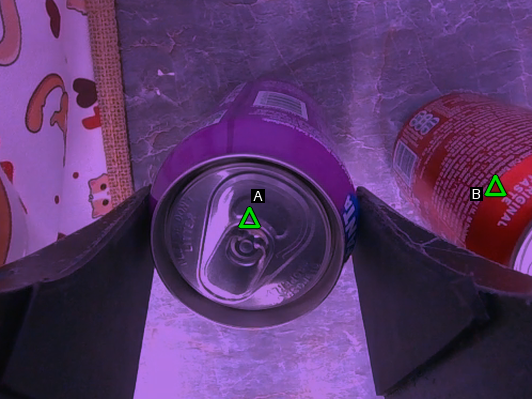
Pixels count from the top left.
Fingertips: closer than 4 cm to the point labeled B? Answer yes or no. No.
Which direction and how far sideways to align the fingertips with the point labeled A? 0.1 cm left.
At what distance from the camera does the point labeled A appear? 11.2 cm.
